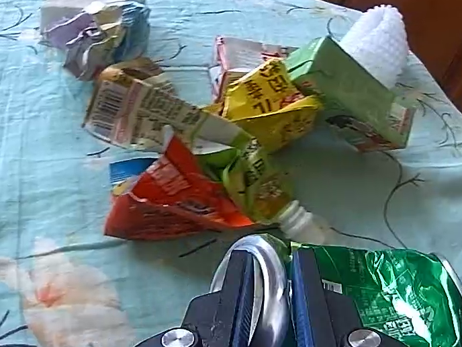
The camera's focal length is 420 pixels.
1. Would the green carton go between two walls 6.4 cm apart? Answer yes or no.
yes
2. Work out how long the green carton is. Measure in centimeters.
about 9.1 cm
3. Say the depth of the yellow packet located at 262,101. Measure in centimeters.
about 23.7 cm
